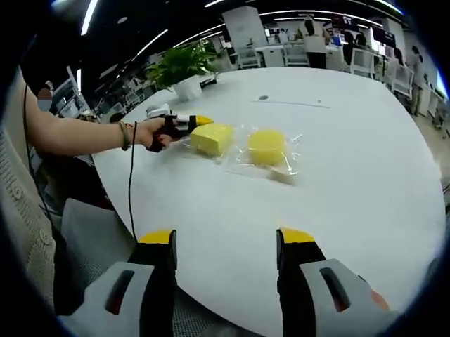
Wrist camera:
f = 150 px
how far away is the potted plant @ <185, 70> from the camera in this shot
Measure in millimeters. 633 millimeters
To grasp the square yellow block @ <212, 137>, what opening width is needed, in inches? 4.2 inches
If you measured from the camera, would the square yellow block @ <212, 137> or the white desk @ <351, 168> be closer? the white desk
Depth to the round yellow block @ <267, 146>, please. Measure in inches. 11.0 inches
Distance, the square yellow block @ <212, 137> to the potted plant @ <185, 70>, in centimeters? 54.7 centimeters
